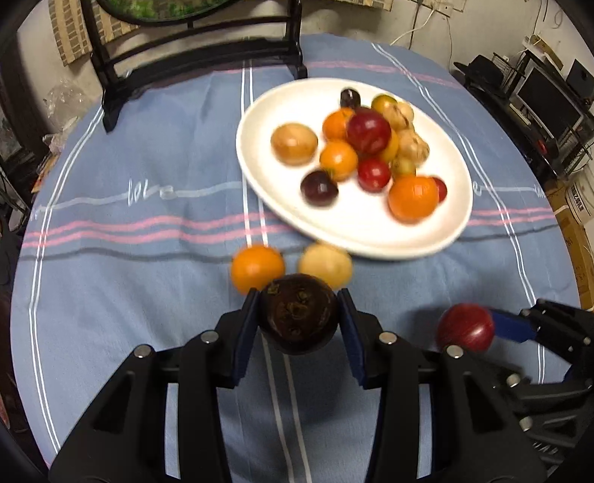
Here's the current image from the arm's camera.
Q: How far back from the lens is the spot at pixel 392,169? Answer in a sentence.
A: It's roughly 0.207 metres from the lens.
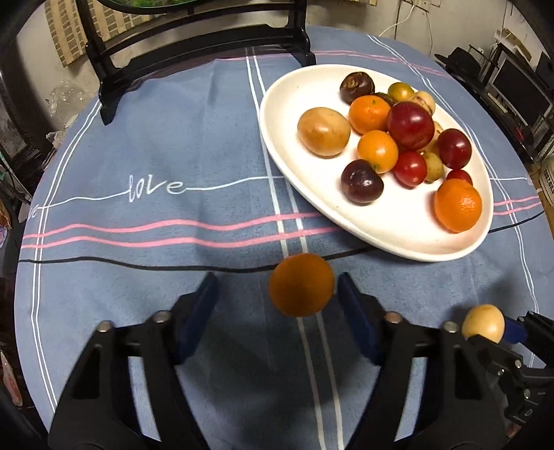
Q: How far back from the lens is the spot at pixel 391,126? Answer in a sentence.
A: It's roughly 0.135 metres from the lens.
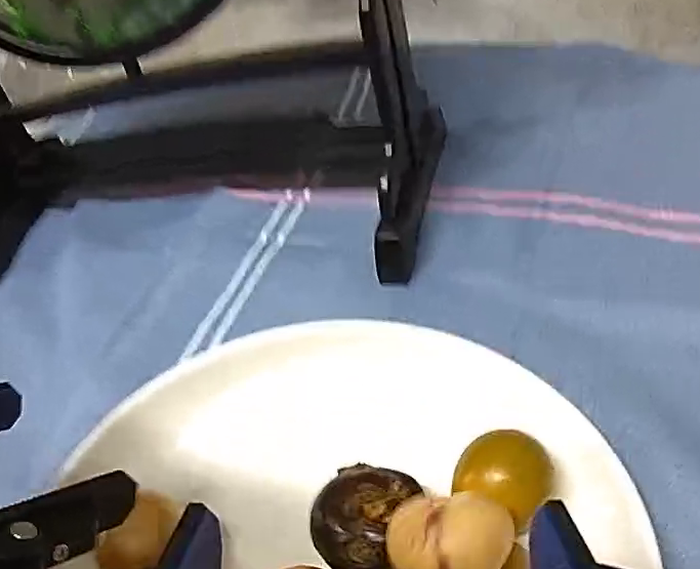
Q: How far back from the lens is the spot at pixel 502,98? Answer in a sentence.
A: It's roughly 0.435 metres from the lens.
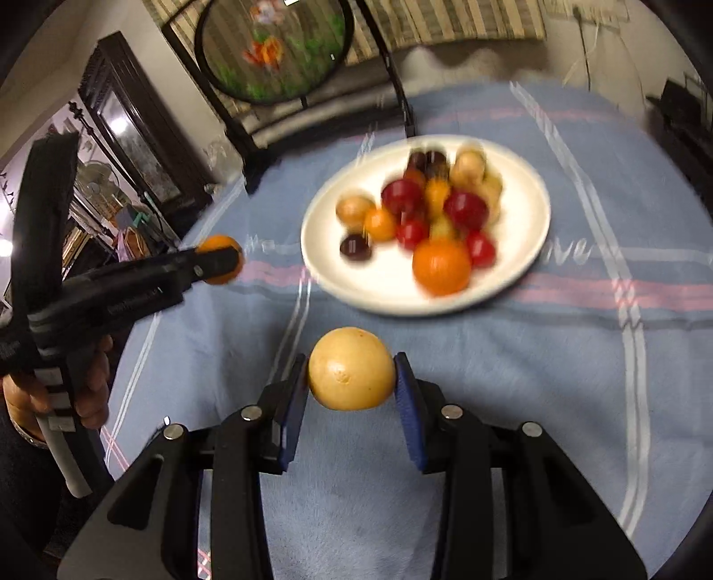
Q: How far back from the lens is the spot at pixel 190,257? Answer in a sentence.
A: It's roughly 0.137 metres from the lens.
